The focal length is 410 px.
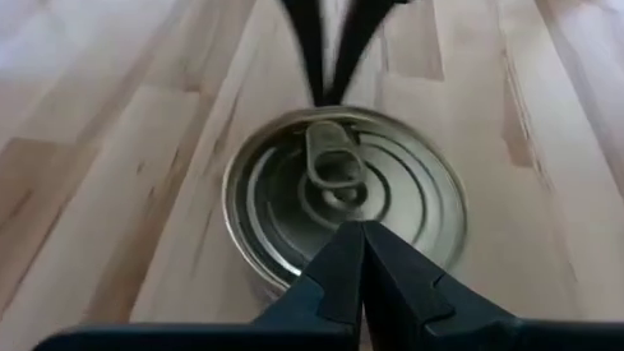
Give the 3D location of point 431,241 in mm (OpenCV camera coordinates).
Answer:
(42, 23, 144)

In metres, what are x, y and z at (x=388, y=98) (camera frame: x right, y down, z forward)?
(0.045, -0.045, 0.243)

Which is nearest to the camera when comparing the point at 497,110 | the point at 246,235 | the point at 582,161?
the point at 246,235

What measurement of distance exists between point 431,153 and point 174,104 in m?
0.143

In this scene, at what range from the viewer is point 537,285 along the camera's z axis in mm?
175

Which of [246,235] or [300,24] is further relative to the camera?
[300,24]

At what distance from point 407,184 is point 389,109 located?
0.094 metres

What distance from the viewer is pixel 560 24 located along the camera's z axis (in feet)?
1.027

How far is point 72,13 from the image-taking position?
0.272m

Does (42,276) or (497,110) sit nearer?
(42,276)

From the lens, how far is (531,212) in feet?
0.651

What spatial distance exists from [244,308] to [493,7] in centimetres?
30.0

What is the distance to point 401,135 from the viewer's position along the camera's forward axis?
0.529 ft

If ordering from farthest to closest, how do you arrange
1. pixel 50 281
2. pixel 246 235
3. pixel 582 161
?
pixel 582 161 → pixel 50 281 → pixel 246 235

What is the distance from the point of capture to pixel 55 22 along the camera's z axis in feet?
0.870

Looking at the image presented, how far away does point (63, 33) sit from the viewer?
258 mm

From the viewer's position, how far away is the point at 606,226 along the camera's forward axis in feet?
0.645

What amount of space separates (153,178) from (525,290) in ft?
0.569

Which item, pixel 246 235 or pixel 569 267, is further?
pixel 569 267

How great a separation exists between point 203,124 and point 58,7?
150 millimetres

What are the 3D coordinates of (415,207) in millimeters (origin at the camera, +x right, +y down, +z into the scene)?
(38, 12, 150)

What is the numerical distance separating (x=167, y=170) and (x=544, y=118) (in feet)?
0.707

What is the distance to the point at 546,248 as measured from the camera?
7.34 inches
